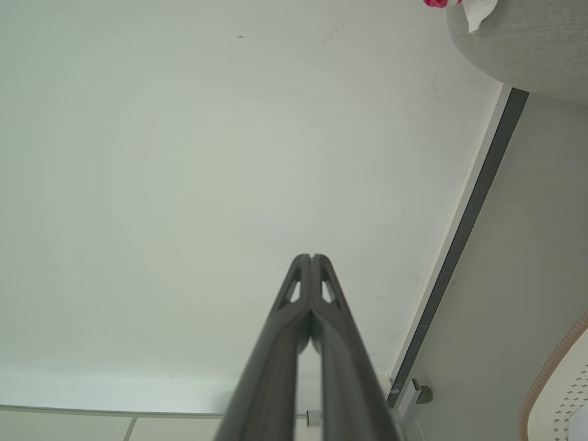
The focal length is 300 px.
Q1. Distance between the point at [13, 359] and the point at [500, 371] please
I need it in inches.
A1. 56.7 inches.

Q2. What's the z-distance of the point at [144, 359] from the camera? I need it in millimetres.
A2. 985 millimetres.

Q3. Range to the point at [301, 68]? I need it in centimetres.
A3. 59.4 centimetres.

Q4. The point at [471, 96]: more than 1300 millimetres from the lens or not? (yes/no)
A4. No.

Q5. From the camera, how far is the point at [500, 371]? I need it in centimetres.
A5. 60.9 centimetres.

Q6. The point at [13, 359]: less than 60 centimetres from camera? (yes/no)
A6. No.

